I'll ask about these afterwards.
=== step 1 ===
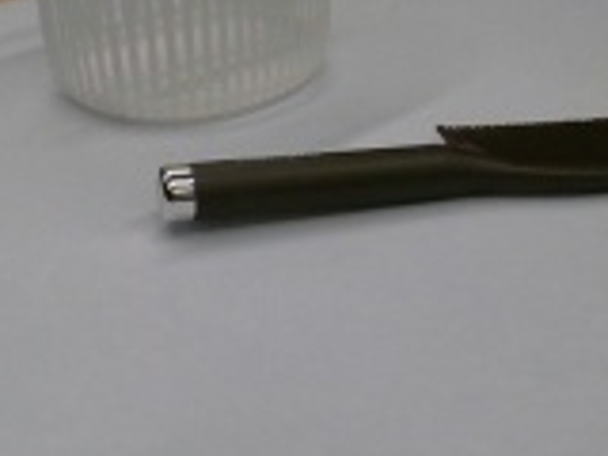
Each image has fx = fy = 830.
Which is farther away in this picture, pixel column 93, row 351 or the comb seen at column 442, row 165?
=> The comb seen at column 442, row 165.
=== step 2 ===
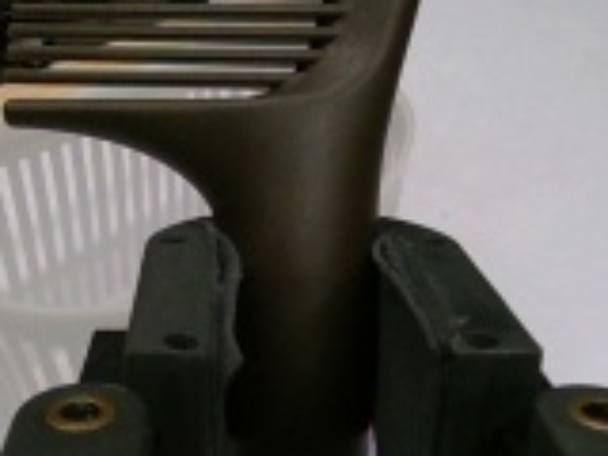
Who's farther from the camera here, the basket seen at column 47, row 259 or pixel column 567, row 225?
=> The more distant is pixel column 567, row 225.
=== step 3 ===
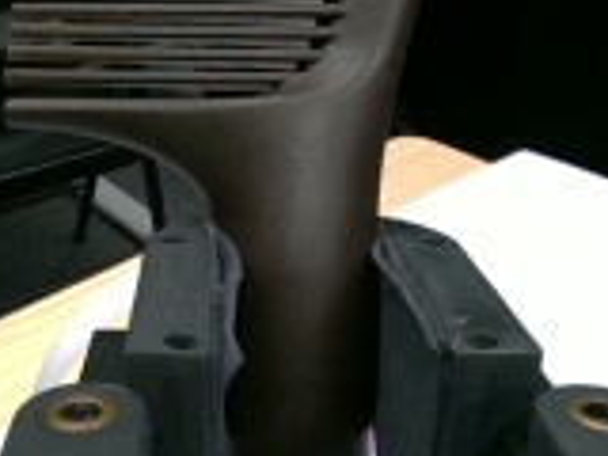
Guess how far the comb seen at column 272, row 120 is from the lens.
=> It's about 9.6 cm away.
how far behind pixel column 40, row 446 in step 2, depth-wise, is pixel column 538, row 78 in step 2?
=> Close to 39.3 cm.
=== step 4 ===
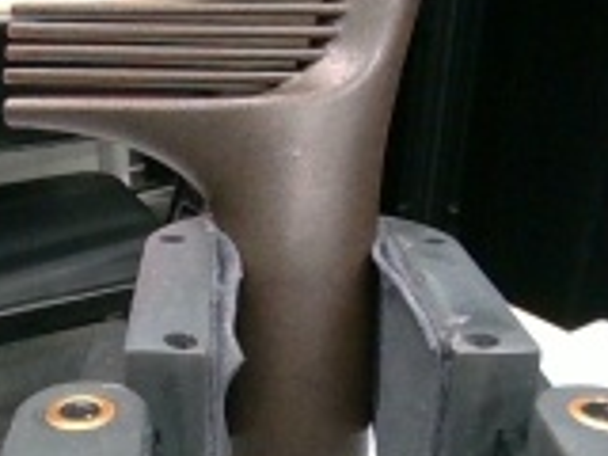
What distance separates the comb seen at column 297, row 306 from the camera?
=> 9.9 cm, roughly.
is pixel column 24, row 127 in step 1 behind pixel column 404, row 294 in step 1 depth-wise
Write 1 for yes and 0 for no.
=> 1
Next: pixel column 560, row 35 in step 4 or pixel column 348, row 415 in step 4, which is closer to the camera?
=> Pixel column 348, row 415 in step 4 sits closer.
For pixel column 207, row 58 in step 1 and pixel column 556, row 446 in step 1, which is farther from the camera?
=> Pixel column 207, row 58 in step 1, it's more distant.
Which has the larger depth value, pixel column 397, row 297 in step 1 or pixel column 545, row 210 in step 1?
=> Probably pixel column 545, row 210 in step 1.
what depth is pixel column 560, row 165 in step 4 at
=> Its depth is about 139.5 cm.
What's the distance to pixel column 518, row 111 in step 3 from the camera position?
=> About 144.2 cm from the camera.
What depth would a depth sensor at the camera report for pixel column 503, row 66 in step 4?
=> It's about 147.4 cm away.
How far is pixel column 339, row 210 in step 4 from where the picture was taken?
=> About 9.9 cm from the camera.
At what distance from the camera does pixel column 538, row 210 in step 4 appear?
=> Maybe 145.4 cm.
